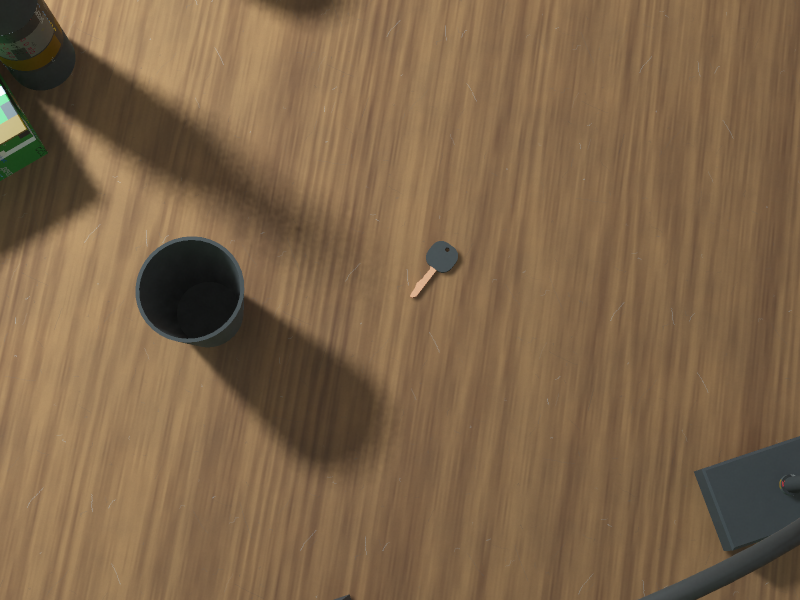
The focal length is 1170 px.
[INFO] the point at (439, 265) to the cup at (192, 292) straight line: 21.6 centimeters
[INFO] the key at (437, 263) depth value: 102.4 centimeters
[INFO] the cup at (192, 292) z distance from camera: 101.7 centimeters
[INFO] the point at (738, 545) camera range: 94.5 centimeters
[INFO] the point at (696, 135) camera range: 105.2 centimeters
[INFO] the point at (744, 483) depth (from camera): 95.6 centimeters
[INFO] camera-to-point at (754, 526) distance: 94.9 centimeters
